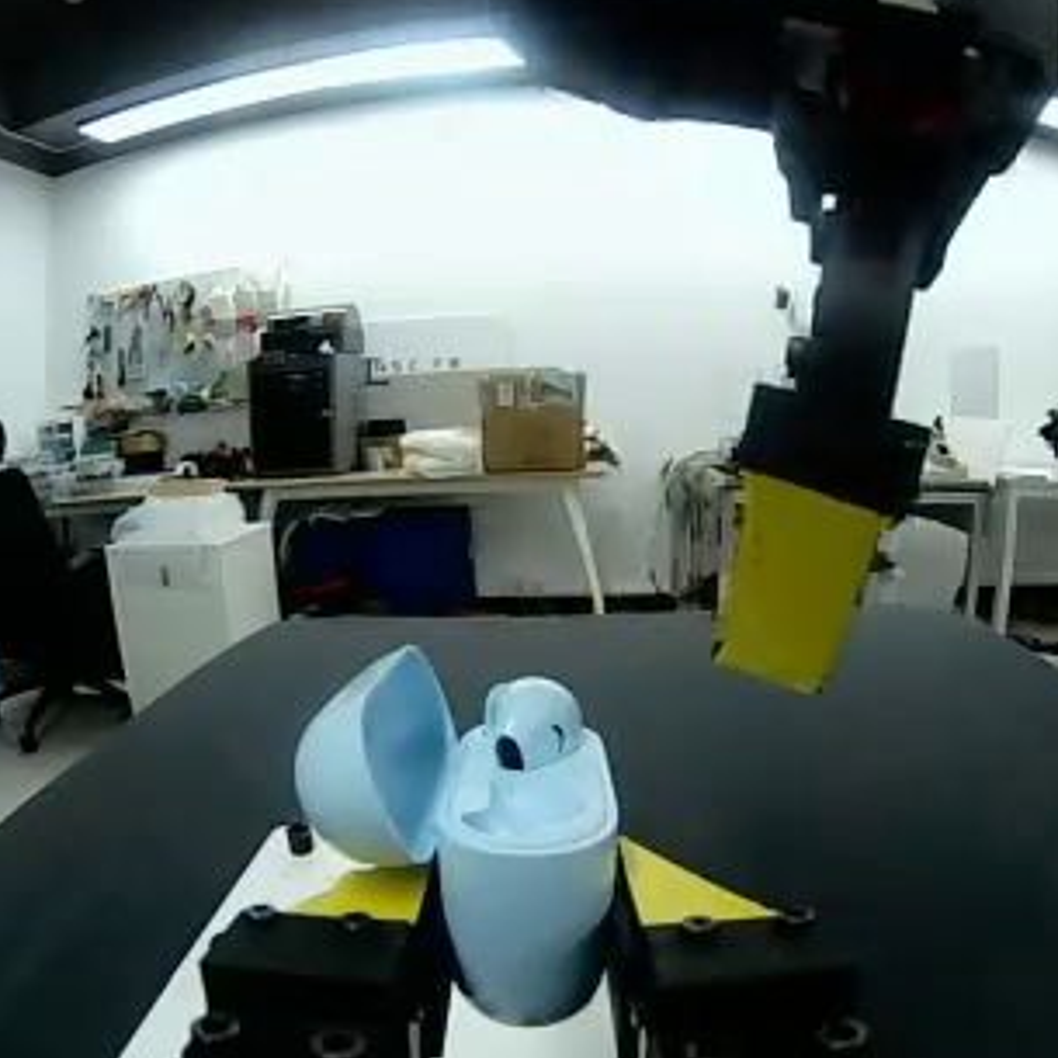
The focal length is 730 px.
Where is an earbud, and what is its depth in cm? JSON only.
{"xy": [532, 719], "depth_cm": 11.3}
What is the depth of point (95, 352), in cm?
309.8
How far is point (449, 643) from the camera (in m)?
0.606
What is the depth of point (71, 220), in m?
2.997
